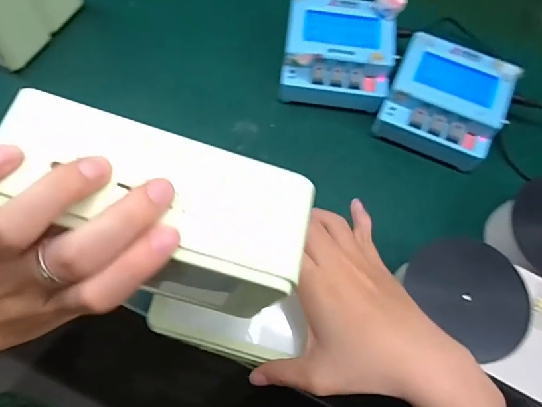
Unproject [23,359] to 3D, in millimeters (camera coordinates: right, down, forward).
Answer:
(-603, 380, 946)

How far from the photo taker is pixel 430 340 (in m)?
0.252

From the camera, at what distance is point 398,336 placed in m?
0.248

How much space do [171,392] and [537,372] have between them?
87.8cm

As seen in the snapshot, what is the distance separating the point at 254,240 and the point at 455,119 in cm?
30.6

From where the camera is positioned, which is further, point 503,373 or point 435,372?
point 503,373

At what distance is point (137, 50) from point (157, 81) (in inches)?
1.78

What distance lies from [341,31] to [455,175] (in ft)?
0.588

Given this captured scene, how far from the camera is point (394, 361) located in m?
0.243

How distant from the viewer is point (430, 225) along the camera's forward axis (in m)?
0.406

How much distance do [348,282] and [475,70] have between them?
0.896ft

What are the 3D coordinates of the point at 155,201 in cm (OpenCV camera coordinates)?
(-4.5, 0.0, 16.1)

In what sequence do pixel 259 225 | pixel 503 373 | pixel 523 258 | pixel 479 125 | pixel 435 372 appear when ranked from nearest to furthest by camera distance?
pixel 259 225 → pixel 435 372 → pixel 503 373 → pixel 523 258 → pixel 479 125

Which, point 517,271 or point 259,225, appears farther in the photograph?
point 517,271

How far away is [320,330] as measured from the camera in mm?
264

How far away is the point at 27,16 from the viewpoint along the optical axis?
408 mm

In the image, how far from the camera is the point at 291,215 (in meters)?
0.187

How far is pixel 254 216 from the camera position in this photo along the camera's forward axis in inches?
7.15

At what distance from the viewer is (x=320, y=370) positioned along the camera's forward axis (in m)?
0.253

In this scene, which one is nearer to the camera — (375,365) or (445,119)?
(375,365)

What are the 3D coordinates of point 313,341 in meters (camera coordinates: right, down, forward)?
(0.027, 0.091, 0.268)

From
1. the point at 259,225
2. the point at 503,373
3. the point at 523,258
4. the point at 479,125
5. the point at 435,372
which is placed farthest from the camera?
the point at 479,125

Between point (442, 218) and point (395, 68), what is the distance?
151 mm
